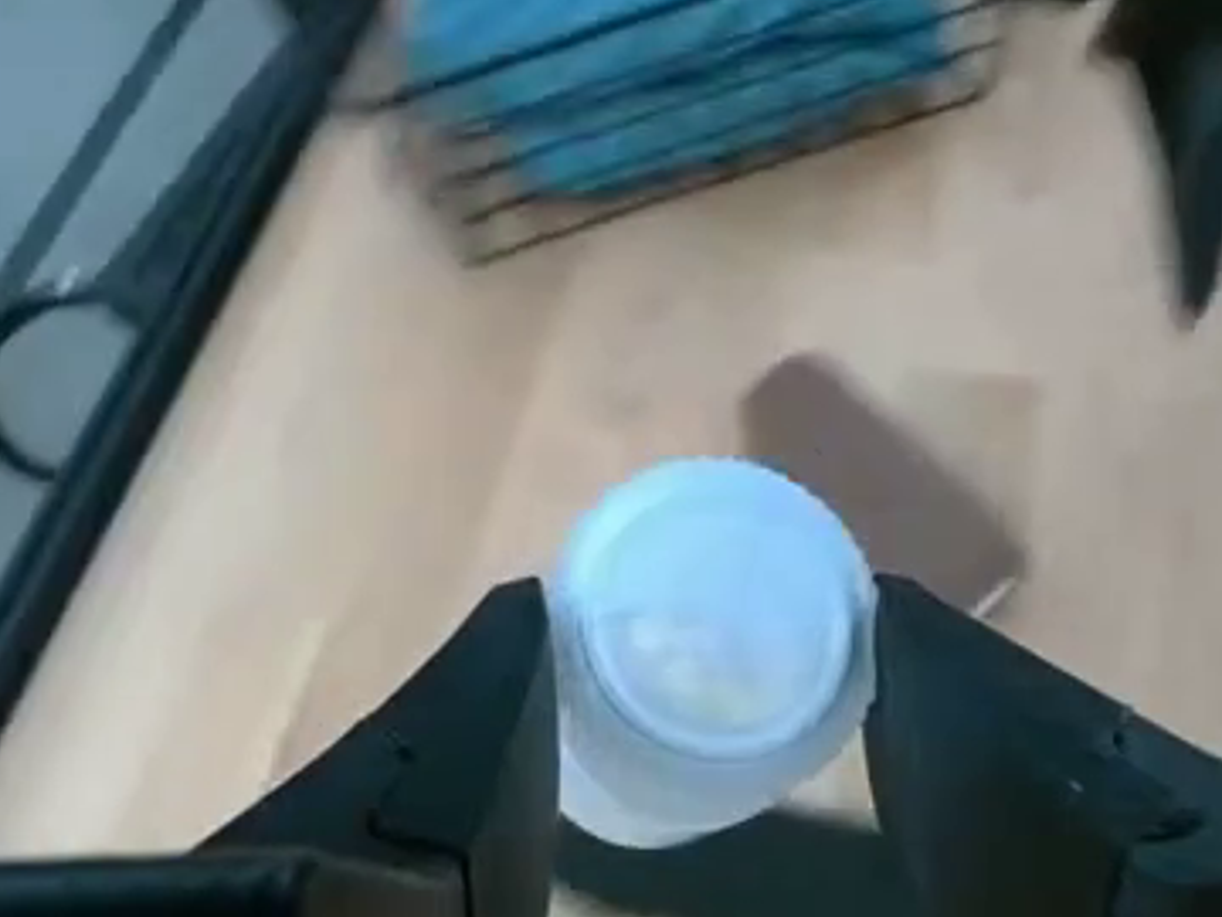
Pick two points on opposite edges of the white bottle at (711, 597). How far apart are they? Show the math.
Actual size ≈ 3.5 cm
Edges: (700, 456), (729, 828)
Size in the image = √((729 - 700)² + (828 - 456)²) = 373 px
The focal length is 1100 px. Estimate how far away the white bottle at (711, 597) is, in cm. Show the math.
Distance from the camera = focal length × actual size / size in the image = 1100 × 3.5 / 373 = 10.3 cm
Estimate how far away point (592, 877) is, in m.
0.32
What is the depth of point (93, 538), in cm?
43.4
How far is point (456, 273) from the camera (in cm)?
47.5
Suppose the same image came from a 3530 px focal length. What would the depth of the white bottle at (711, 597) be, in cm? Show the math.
Distance from the camera = focal length × actual size / size in the image = 3530 × 3.5 / 373 = 33.1 cm
